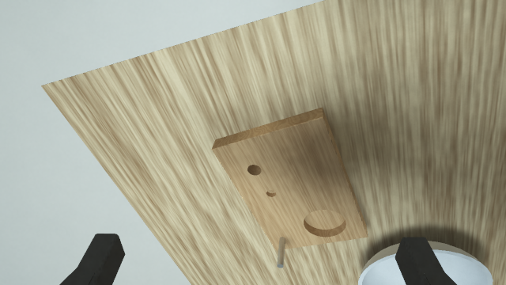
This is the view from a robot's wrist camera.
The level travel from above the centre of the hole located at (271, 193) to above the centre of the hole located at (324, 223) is 4.6cm.
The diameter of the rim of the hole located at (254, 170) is 0.9cm.
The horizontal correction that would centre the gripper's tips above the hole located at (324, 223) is 8.2cm.
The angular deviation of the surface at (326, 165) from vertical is 90 deg.
